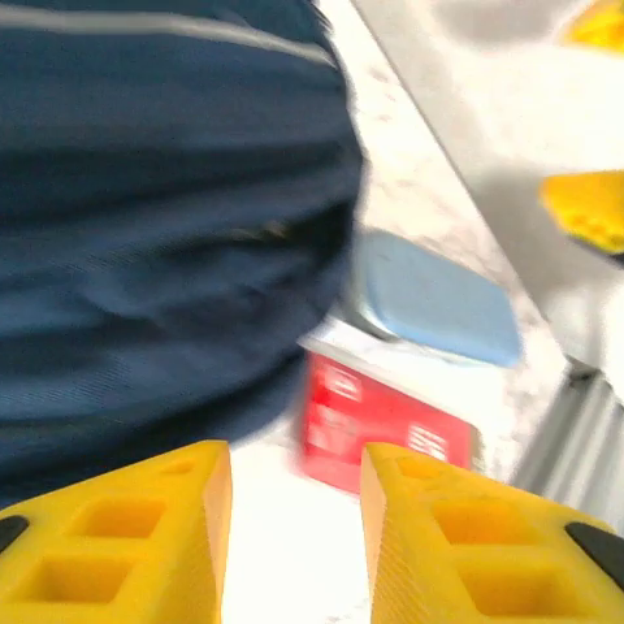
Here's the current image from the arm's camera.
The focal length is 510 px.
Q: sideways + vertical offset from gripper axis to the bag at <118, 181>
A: left by 53 mm, up by 32 mm
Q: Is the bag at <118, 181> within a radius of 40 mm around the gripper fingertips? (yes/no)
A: no
